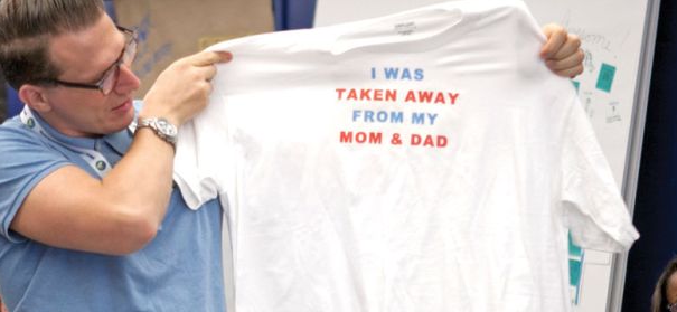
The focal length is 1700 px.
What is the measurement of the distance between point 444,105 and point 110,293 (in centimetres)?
71

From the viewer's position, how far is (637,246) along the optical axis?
5742 mm

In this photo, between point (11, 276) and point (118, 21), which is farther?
point (118, 21)

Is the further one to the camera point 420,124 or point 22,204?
point 420,124

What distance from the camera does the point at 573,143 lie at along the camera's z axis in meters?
2.71

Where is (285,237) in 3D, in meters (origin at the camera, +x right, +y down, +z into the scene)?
(-0.08, 0.13, 2.63)

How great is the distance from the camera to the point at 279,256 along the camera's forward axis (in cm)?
263

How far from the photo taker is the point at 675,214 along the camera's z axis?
5.62 meters

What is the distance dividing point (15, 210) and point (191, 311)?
0.27 meters

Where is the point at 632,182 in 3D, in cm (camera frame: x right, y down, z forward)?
(94, 9, 542)

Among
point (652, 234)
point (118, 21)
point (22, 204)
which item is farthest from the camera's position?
point (118, 21)

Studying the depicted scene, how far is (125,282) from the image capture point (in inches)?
88.7

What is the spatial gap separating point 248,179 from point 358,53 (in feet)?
0.93

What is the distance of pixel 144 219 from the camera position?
2190 mm

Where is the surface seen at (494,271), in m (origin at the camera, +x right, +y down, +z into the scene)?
(0.25, 0.18, 2.67)

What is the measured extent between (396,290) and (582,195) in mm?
335

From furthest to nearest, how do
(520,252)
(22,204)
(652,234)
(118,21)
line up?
(118,21) > (652,234) > (520,252) > (22,204)

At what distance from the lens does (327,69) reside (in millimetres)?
2713

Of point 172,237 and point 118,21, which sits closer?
point 172,237

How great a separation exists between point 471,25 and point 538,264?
1.29 feet

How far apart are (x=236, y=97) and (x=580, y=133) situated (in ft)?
1.81

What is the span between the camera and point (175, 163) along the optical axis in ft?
8.15

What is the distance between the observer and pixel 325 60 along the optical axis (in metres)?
2.71
